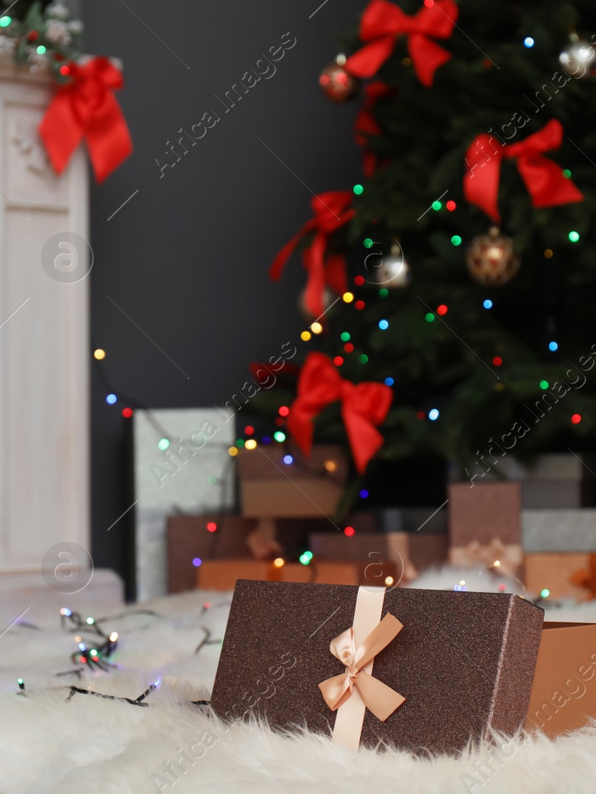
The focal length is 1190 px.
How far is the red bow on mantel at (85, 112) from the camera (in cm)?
288.9
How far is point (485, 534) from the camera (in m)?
2.559
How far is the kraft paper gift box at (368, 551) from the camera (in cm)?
266.2
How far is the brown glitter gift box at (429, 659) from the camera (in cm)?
128.9
